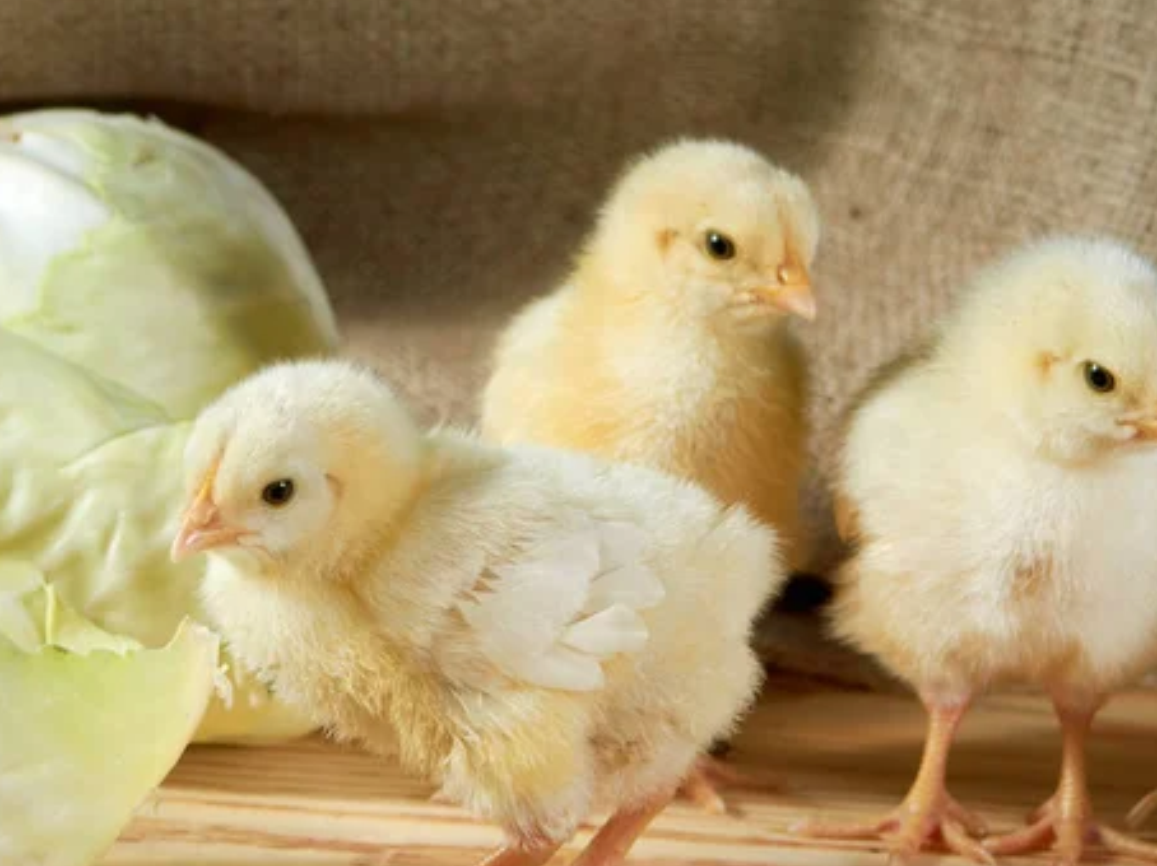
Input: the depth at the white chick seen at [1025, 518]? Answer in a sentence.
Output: The white chick seen at [1025, 518] is at a depth of 56.7 cm.
